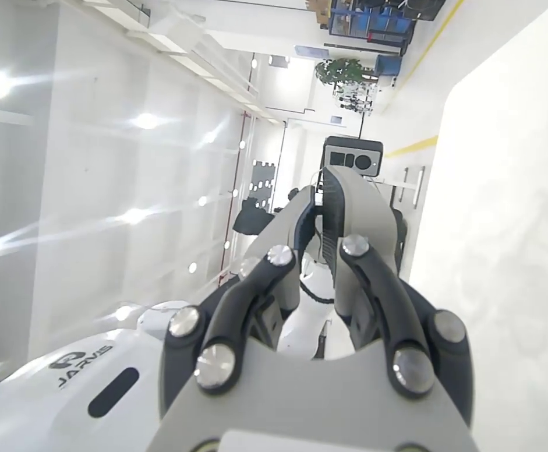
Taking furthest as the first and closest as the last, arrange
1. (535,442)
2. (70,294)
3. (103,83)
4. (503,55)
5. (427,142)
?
(70,294) > (103,83) > (427,142) > (503,55) > (535,442)

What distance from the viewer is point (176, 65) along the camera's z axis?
202.00 inches

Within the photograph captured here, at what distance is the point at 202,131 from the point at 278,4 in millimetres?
3164

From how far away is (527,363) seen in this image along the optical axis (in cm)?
27.2

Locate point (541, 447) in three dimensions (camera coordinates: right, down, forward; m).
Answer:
(0.260, 0.213, 0.247)

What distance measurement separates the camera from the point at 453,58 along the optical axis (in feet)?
6.962

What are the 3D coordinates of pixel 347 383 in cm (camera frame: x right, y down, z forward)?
(1.7, 3.4, 6.2)

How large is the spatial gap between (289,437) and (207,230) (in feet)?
24.044

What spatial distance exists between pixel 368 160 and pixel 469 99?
43.5cm

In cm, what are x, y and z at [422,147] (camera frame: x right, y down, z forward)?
(177.9, -93.2, 273.8)

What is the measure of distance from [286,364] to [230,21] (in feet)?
19.640

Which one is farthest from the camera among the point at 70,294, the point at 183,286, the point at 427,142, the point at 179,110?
the point at 183,286

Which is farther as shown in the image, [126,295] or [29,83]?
[126,295]

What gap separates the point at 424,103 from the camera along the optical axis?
112.80 inches

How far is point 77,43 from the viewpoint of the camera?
3706 mm

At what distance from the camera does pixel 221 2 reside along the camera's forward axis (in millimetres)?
4431

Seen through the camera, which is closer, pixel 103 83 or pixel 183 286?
pixel 103 83

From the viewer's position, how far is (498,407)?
0.312m

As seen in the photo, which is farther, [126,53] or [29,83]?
[126,53]

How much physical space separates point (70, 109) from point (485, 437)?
5.014m

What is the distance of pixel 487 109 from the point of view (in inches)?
15.59

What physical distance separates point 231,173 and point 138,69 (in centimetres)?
347.3

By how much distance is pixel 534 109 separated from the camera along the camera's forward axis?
28.3 centimetres
